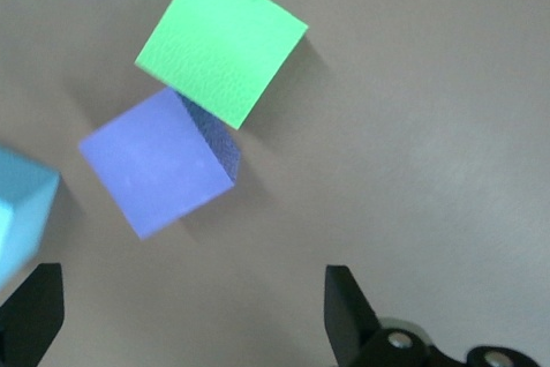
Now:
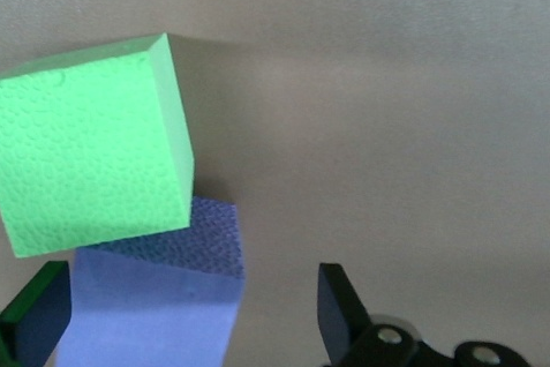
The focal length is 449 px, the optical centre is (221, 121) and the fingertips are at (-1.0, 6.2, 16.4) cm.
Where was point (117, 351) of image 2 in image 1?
[128, 161]
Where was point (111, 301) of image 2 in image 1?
[155, 131]
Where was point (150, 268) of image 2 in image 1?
[194, 133]
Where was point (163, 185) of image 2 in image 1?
[246, 96]
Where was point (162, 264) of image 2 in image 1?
[202, 137]
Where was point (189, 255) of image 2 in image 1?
[214, 147]
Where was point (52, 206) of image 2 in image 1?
[183, 53]
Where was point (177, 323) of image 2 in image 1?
[173, 176]
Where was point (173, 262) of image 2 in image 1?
[207, 141]
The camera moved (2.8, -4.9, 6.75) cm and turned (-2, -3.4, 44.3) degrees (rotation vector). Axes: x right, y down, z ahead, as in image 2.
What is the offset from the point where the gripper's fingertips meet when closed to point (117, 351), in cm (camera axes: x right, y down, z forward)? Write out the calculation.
Same point in image 1: (128, 161)
Lens distortion: small
Corrected for the turn = (128, 161) rotated by (2, 3.4, -44.3) degrees = (201, 190)
Shift in y = 190 - 351 = -161 px
Pixels from centre = 190 - 121 = 69 px
Depth = (focal length * move down - pixels from centre * move ahead) / shift = (449 * (-4.9) - 69 * 6.75) / (-161) = (-2200.1 - 465.75) / (-161) = -2665.85 / (-161) = 16.6 cm
Right of the camera = (x - centre x) * depth / focal length = (117 - 221) * 16.6 / 449 = -3.8 cm
Down from the camera = (y - centre y) * depth / focal length = (351 - 121) * 16.6 / 449 = 8.5 cm
From the fingertips = (right, down, depth) - fingertips = (-3.8, 8.5, 16.6) - (-1.0, 6.2, 16.4) = (-2.8, 2.3, 0.2) cm
Between the fingers? no
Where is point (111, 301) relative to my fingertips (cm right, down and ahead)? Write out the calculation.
Same point in image 1: (155, 131)
Lens distortion: small
Corrected for the turn = (155, 131) rotated by (2, 3.4, -44.3) degrees = (199, 150)
Shift in y = 150 - 301 = -151 px
Pixels from centre = 150 - 121 = 29 px
Depth = (focal length * move down - pixels from centre * move ahead) / shift = (449 * (-4.9) - 29 * 6.75) / (-151) = (-2200.1 - 195.75) / (-151) = -2395.85 / (-151) = 15.9 cm
Right of the camera = (x - centre x) * depth / focal length = (111 - 221) * 15.9 / 449 = -3.9 cm
Down from the camera = (y - centre y) * depth / focal length = (301 - 121) * 15.9 / 449 = 6.4 cm
From the fingertips = (right, down, depth) - fingertips = (-3.9, 6.4, 15.9) - (-1.0, 6.2, 16.4) = (-2.9, 0.2, -0.5) cm
Between the fingers? maybe
